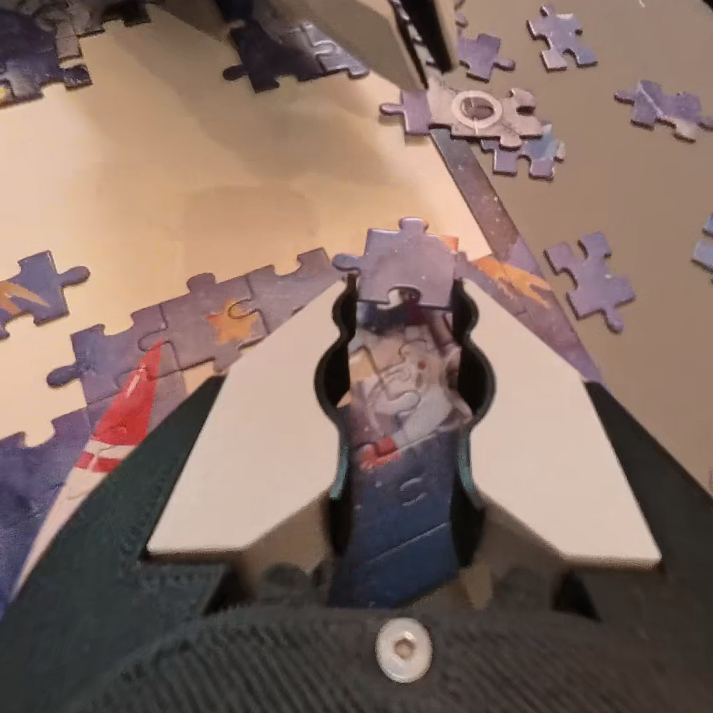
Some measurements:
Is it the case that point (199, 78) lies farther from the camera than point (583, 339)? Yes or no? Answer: Yes.
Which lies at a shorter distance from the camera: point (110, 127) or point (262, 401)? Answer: The closer one is point (262, 401).
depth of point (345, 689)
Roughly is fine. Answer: 5 cm, roughly.
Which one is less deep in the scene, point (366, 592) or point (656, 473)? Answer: Point (656, 473) is closest.
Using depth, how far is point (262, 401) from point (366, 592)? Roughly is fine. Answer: The distance is about 9 cm.
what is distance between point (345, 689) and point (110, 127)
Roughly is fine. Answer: My estimate is 22 cm.
